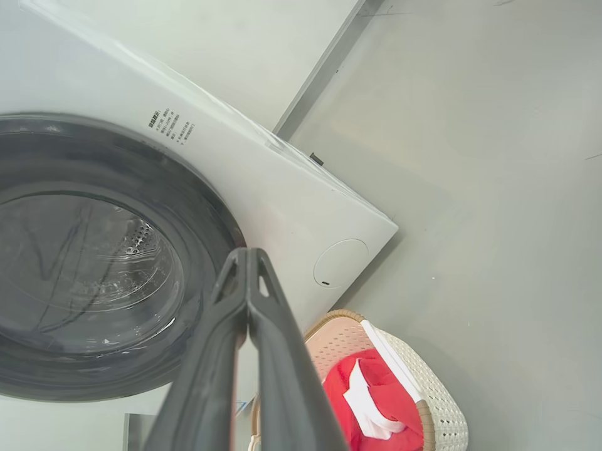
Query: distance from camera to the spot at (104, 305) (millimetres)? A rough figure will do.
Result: 500
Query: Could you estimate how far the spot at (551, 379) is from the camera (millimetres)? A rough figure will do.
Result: 369
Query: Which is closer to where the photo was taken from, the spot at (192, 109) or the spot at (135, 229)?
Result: spot at (192, 109)
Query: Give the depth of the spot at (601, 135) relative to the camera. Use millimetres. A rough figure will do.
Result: 458
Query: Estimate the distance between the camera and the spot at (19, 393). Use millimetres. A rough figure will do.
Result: 420
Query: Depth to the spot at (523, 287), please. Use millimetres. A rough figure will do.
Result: 442
